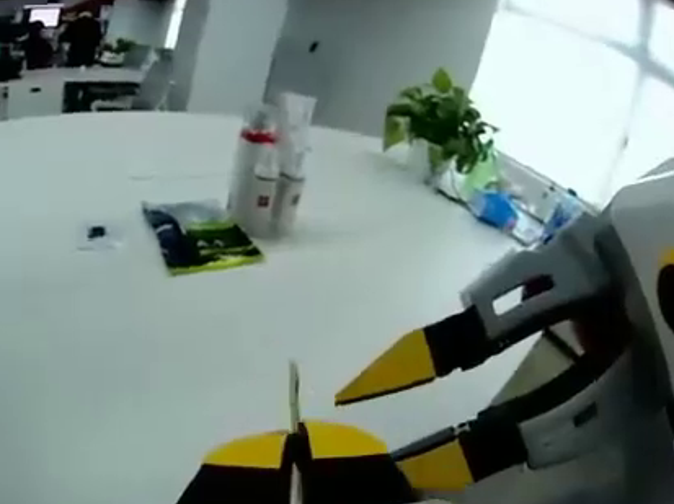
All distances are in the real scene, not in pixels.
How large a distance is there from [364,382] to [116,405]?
0.18 metres

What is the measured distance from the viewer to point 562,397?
111mm

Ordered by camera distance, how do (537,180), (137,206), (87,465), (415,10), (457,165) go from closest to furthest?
1. (87,465)
2. (137,206)
3. (457,165)
4. (537,180)
5. (415,10)

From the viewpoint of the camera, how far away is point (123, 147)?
0.60m

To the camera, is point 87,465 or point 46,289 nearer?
point 87,465

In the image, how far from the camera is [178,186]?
19.88 inches

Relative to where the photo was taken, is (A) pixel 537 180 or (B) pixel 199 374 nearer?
(B) pixel 199 374

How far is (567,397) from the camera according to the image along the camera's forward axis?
0.357 feet

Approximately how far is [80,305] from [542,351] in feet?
7.10

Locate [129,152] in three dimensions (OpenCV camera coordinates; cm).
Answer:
(-40.7, -20.6, 58.3)

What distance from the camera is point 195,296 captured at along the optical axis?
1.014 feet

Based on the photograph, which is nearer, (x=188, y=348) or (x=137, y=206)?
(x=188, y=348)

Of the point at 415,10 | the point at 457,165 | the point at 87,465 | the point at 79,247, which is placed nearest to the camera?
the point at 87,465

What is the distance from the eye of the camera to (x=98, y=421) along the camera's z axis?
0.550 feet

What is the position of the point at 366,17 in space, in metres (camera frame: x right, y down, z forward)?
(0.345, -2.143, 2.642)

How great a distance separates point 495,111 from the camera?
213.5 centimetres

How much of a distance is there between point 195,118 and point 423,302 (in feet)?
3.02

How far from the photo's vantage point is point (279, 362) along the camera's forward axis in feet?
0.90

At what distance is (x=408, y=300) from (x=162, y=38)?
237.62 inches

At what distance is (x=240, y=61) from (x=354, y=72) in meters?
1.01

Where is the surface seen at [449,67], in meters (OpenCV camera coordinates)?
(0.898, -1.393, 2.280)

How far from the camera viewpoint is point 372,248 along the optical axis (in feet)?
1.70

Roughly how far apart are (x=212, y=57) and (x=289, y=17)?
146.1 centimetres
